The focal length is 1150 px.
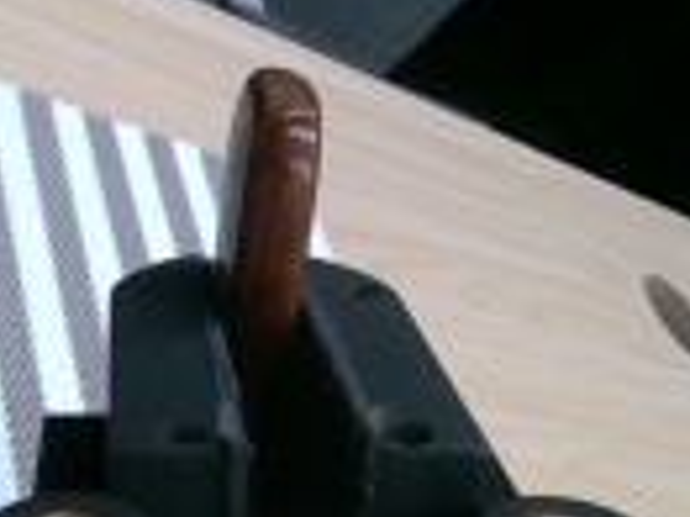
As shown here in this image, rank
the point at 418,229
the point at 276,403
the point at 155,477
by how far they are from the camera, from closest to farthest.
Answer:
the point at 155,477, the point at 276,403, the point at 418,229

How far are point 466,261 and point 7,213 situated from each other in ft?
0.699

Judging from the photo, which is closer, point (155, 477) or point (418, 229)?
point (155, 477)

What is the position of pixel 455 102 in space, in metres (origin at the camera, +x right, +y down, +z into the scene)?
(0.166, -0.245, 1.871)

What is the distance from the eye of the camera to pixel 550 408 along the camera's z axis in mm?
430

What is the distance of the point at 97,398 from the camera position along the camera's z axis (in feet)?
0.891

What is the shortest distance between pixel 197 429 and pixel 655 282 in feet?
1.727

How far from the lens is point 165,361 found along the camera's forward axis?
8.9 centimetres

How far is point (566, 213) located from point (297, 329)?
469 millimetres

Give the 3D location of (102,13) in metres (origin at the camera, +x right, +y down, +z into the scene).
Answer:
(-0.082, -0.083, 0.379)

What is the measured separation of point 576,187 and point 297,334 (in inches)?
19.88

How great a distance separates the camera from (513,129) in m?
1.902

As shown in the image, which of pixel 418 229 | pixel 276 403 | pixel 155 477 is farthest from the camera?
pixel 418 229

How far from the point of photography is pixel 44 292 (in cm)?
28.0

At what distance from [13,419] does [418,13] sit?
96.23 inches

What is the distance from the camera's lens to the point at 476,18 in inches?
69.82

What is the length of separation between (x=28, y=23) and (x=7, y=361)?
132mm

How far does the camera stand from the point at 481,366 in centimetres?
41.4

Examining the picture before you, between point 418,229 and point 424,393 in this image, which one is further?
point 418,229

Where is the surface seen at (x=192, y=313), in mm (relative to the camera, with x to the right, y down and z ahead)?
(-13, 5, 98)

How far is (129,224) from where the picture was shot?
32.0 cm

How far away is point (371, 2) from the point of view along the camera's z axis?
2468mm
